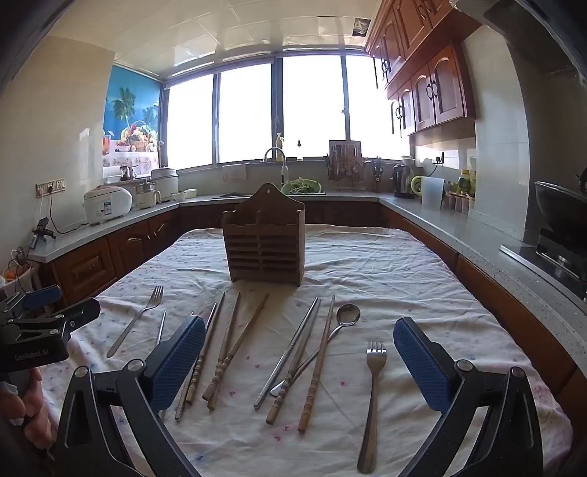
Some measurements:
<question>Measure how far the spot at pixel 441,215 and the spot at pixel 167,244 are from each other.
(1) 137 inches
(2) 63 inches</question>
<answer>2</answer>
<question>quick check: the spot at pixel 229,163 or the spot at pixel 441,215 closer to cam?
(1) the spot at pixel 229,163
(2) the spot at pixel 441,215</question>
<answer>2</answer>
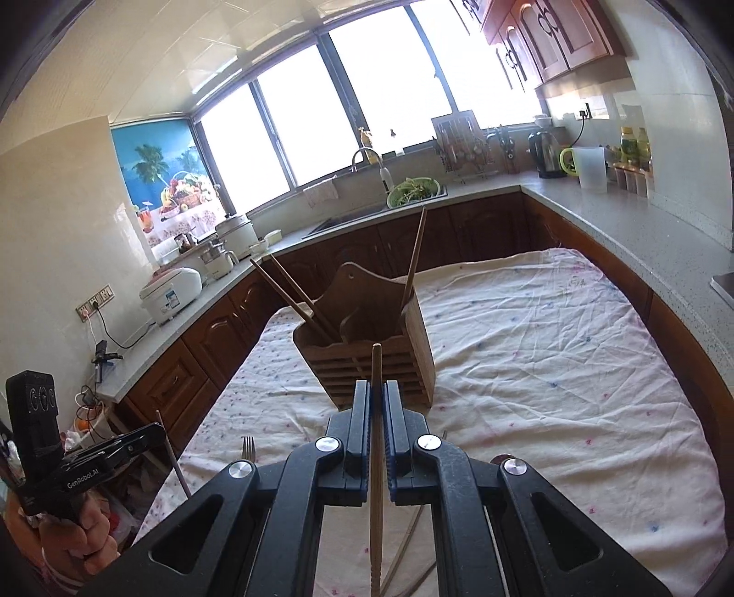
<question>Measure how far the spot at pixel 399,257 and the spot at pixel 194,363 are from each other.
(1) 27 inches
(2) 105 inches
(3) 67 inches
(4) 42 inches</question>
<answer>4</answer>
<question>quick check: the spot at pixel 548,441 or the spot at pixel 536,241 closer to cam?
(1) the spot at pixel 536,241
(2) the spot at pixel 548,441</question>
<answer>2</answer>
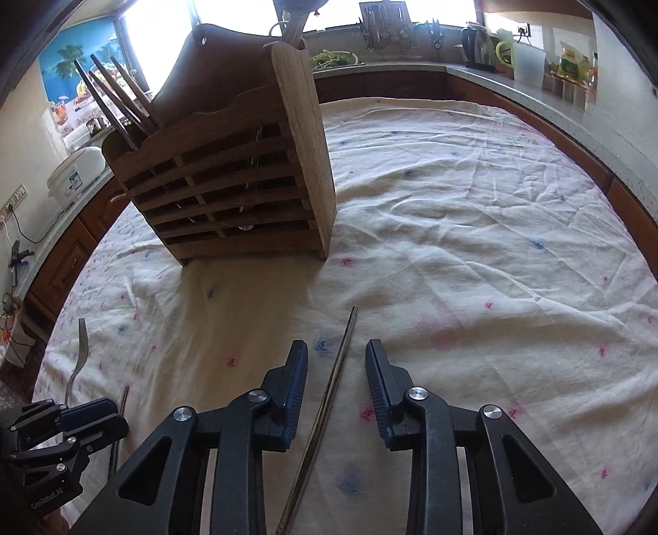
<question>Measure how far the spot at pixel 185,112 and the spot at pixel 335,214 are from each other.
(1) 5 inches
(2) 1 inch
(3) 2 inches
(4) 3 inches</question>
<answer>1</answer>
<question>quick check: the spot at pixel 487,282 or the spot at pixel 335,214 closer to cam?
(1) the spot at pixel 335,214
(2) the spot at pixel 487,282</question>
<answer>2</answer>
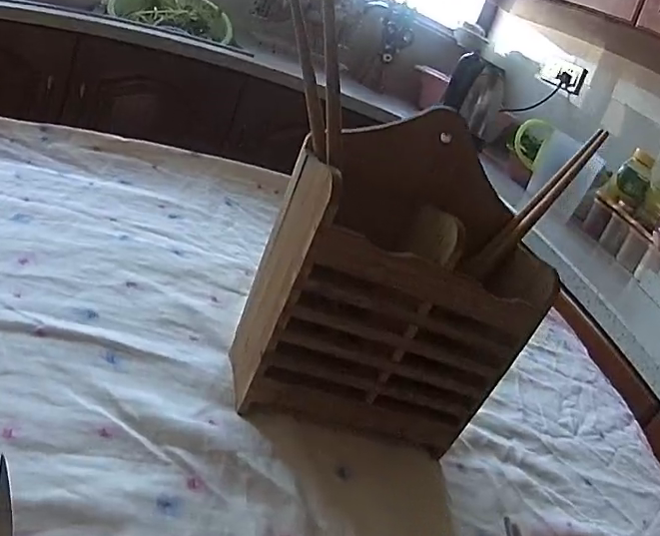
<question>Measure how far the spot at pixel 61,414 and the spot at pixel 403,454 are from each other.
(1) 8 inches
(2) 17 inches</question>
<answer>1</answer>
<question>quick check: the spot at pixel 369,88 or the spot at pixel 440,149 closer to cam?
(1) the spot at pixel 440,149
(2) the spot at pixel 369,88</question>
<answer>1</answer>
